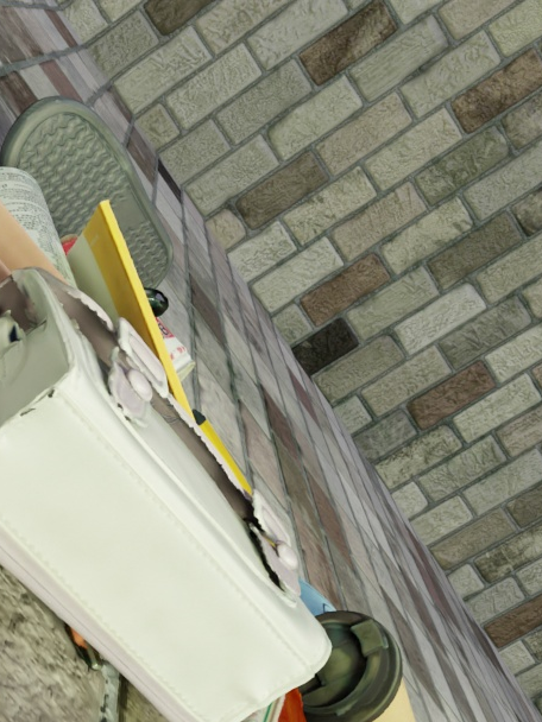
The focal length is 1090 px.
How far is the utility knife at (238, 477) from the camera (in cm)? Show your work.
Edges: (196, 409), (267, 546)
Physical span across the view ≈ 14.9 cm
Span in the image = √((267 - 196)² + (546 - 409)²) = 154 px
Distance from the camera = focal length · physical span / span in the image = 1090 · 14.9 / 154 = 105.5 cm
